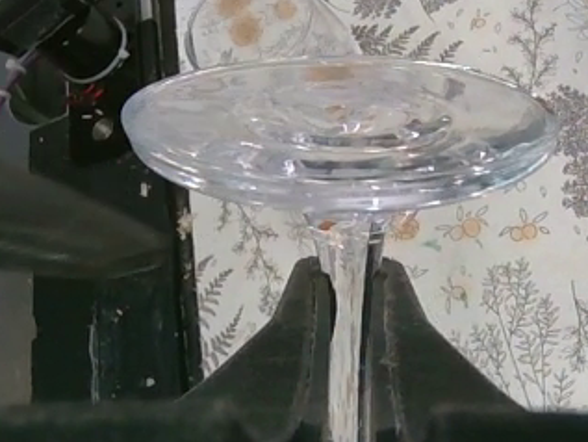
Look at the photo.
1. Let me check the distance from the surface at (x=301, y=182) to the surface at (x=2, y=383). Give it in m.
0.515 meters
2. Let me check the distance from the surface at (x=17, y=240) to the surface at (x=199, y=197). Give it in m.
0.436 meters
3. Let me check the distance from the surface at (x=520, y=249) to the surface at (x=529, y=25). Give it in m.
0.166 meters
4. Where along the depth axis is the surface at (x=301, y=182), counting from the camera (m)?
0.111 meters
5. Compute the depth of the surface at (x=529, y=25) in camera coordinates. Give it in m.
0.493 meters
